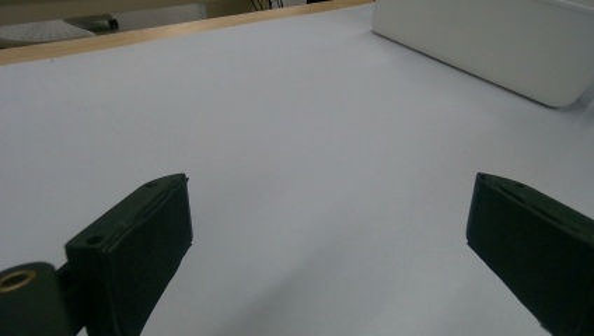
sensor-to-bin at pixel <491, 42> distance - 0.331 metres
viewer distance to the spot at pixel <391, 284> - 0.157 metres
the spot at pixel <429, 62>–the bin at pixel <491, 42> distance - 0.069 metres
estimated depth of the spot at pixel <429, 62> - 0.383 metres
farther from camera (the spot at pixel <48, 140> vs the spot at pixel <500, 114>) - The spot at pixel <500, 114>
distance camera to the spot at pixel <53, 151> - 0.203 metres
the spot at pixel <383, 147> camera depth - 0.244 metres
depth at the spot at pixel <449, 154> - 0.246 metres
